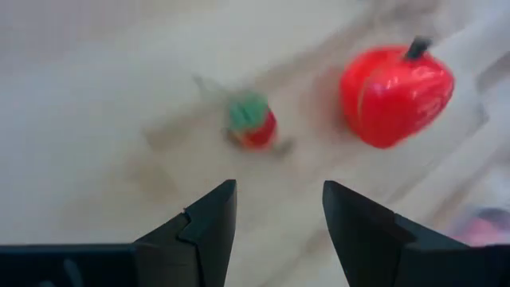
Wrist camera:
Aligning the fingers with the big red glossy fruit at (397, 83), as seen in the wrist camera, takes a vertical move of 1.6 in up.
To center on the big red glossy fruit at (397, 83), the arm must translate right.
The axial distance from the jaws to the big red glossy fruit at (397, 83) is 1.7 in.
